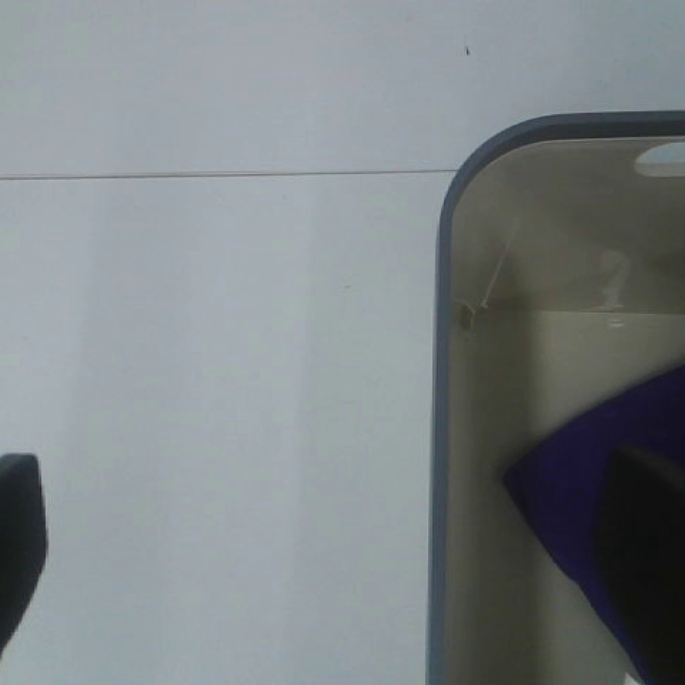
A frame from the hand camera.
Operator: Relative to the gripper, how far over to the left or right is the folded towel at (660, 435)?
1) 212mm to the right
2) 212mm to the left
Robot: 1
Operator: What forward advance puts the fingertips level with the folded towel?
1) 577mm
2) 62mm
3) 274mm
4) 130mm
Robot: 3
